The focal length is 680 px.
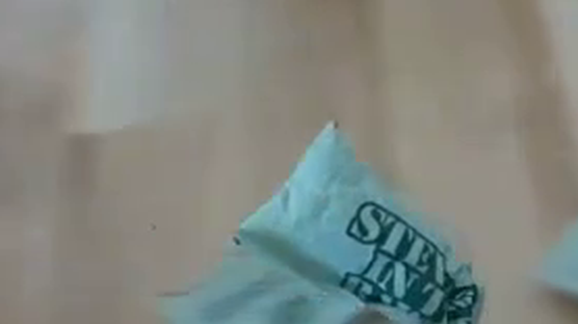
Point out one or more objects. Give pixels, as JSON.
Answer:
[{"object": "sachet", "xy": [439, 312]}]

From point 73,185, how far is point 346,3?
0.09 metres

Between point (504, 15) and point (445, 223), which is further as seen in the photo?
point (504, 15)

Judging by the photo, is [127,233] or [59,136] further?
[59,136]

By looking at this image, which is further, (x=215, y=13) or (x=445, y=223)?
(x=215, y=13)

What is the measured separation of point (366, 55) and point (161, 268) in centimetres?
7.5

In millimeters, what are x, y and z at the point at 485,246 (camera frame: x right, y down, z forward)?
(42, 18, 139)

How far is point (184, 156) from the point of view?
0.18 metres

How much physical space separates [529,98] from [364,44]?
4.7 centimetres

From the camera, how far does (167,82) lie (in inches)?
7.78

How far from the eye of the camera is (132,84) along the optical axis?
20.2 centimetres

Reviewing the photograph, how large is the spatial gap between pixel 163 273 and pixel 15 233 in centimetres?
4.6

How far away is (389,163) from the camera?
15.9 centimetres

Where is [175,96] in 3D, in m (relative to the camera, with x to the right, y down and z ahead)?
(-0.030, -0.017, 0.194)

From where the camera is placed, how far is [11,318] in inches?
6.68

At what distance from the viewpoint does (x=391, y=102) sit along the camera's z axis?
0.554 feet

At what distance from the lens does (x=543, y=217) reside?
0.14 metres

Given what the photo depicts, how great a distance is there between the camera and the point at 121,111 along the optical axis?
0.20 m
